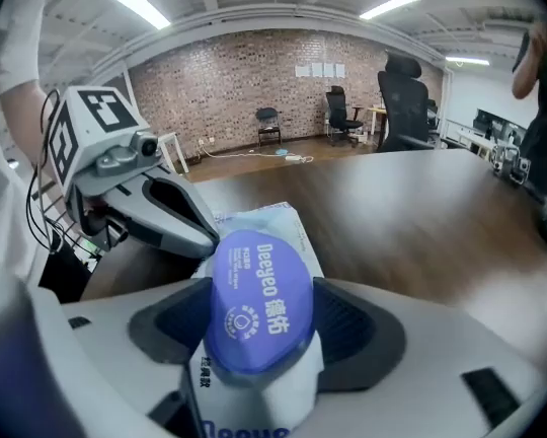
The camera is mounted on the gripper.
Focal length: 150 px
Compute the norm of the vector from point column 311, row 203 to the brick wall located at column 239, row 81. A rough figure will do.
3.2m
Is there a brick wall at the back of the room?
Yes, there is a brick wall at the back of the room.
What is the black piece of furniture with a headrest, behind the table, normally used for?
It is an office chair, normally used for sitting at a desk.
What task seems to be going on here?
Grippers seem to be handling a package with a purple lid at a table.
